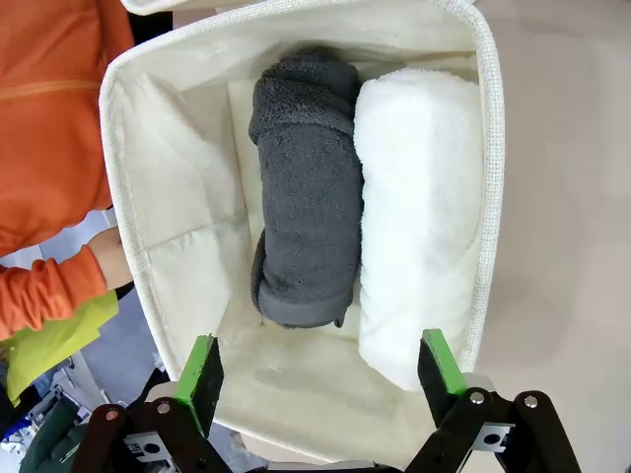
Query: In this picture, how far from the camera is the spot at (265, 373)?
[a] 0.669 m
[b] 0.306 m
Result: b
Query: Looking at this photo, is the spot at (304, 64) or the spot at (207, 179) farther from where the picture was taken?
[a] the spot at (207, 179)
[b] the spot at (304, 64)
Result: a
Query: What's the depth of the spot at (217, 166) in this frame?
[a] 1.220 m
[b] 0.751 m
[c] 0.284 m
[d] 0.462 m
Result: c
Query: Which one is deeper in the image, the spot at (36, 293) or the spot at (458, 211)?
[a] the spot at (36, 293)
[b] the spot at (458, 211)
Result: a
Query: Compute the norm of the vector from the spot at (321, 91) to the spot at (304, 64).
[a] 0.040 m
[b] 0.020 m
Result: b
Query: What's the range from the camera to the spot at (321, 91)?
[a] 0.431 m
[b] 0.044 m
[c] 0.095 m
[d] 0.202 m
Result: d
